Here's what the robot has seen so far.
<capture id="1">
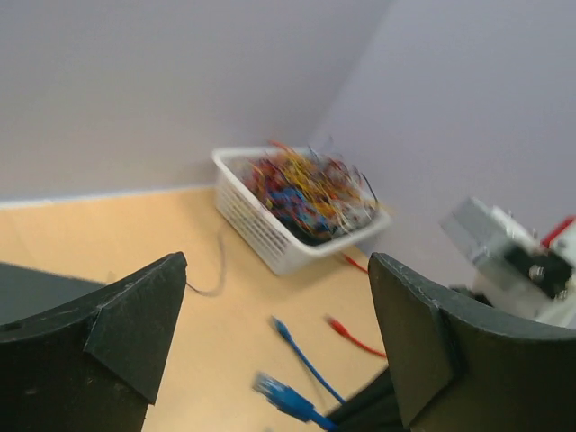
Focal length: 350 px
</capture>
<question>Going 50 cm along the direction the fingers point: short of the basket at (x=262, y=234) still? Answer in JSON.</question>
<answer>{"answer": false}</answer>
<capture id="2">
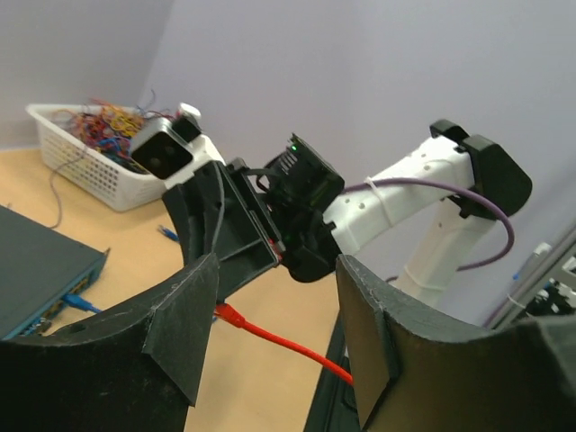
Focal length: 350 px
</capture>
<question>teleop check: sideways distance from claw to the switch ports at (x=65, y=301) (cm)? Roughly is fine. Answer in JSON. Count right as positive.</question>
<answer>{"right_cm": -26}</answer>
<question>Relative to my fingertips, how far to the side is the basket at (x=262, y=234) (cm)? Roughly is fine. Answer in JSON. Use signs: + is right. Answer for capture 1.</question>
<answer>{"right_cm": -4}</answer>
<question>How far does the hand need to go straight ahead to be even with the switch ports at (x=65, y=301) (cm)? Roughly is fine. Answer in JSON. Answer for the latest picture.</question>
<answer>{"answer_cm": 11}</answer>
